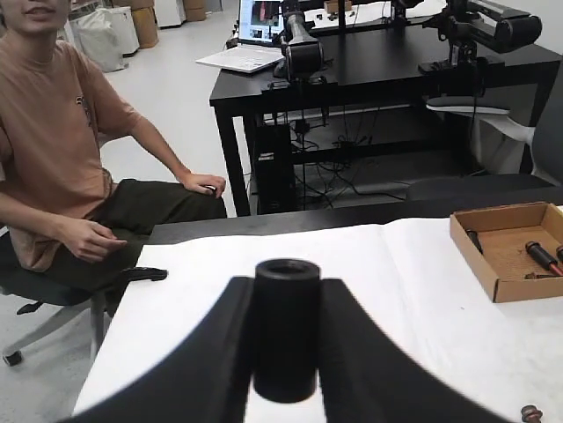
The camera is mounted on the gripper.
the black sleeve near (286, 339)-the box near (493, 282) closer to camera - The black sleeve
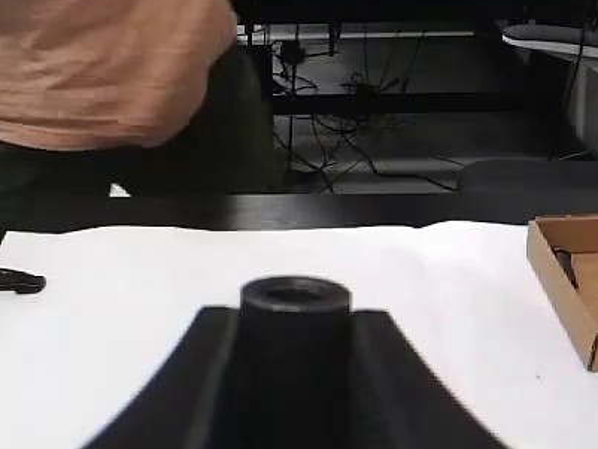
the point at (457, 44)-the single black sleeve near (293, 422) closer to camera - The single black sleeve near (293, 422)
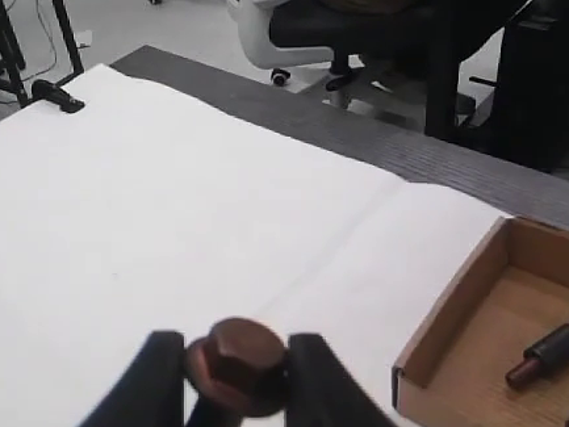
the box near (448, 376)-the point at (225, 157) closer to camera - The box near (448, 376)
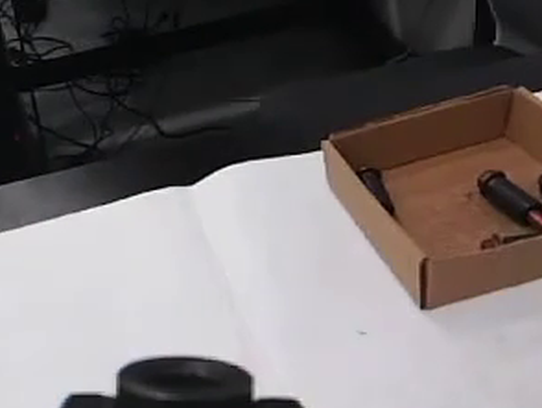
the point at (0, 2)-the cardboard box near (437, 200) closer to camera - The cardboard box near (437, 200)
